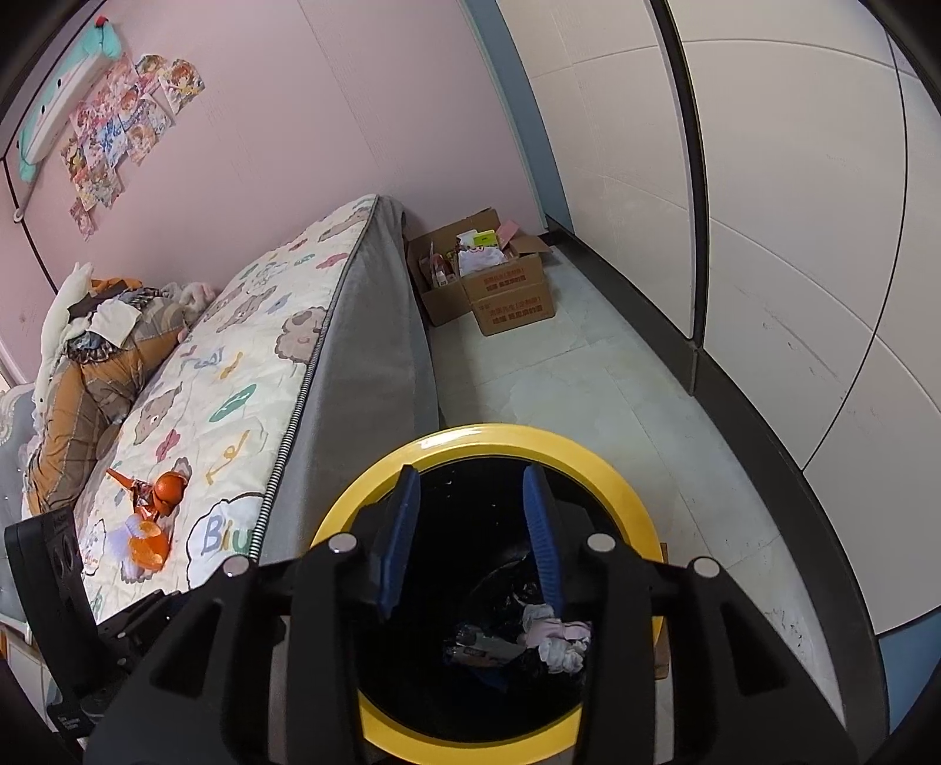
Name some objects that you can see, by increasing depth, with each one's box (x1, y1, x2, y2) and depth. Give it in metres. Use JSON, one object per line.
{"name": "yellow-rimmed black trash can", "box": [313, 424, 662, 765], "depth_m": 0.310}
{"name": "bed", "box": [75, 195, 438, 623], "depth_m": 0.482}
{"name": "cardboard box", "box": [472, 280, 555, 336], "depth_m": 1.259}
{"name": "cardboard box", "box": [406, 208, 555, 335], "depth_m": 1.436}

